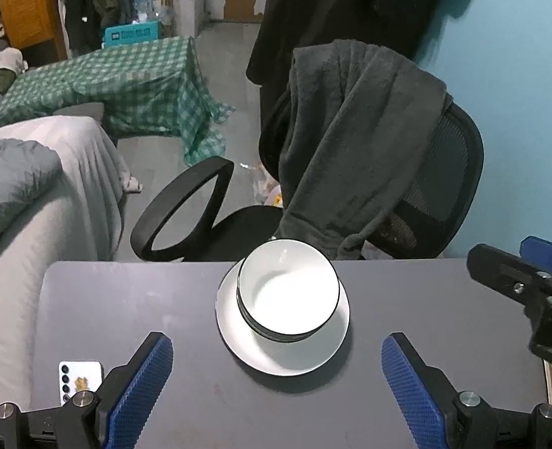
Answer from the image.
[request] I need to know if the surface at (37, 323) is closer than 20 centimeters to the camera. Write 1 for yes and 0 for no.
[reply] 0
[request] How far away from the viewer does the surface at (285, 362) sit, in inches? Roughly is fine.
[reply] 13 inches
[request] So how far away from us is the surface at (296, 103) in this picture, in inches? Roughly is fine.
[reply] 20 inches
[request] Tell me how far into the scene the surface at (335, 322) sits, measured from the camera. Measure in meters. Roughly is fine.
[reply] 0.36 meters
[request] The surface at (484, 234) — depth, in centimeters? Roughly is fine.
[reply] 68 centimeters
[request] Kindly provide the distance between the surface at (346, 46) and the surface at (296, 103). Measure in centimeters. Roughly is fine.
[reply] 14 centimeters
